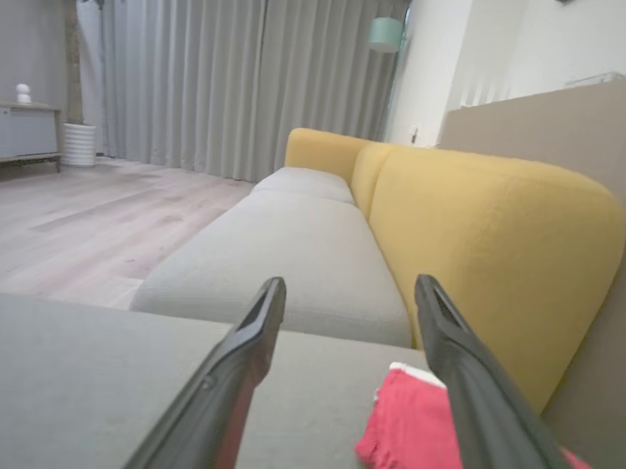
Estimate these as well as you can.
Prompt: closest to cam between the surface at [327, 136] and the yellow backrest located at [489, 247]?
Response: The yellow backrest located at [489, 247]

Prompt: closest to cam between the surface at [510, 90] and the surface at [85, 419]?
Response: The surface at [85, 419]

Prompt: closest to cam between the surface at [248, 66] and the surface at [515, 34]?
Response: The surface at [515, 34]

Prompt: Give me the depth of the surface at [83, 160].
Response: 3.05 meters

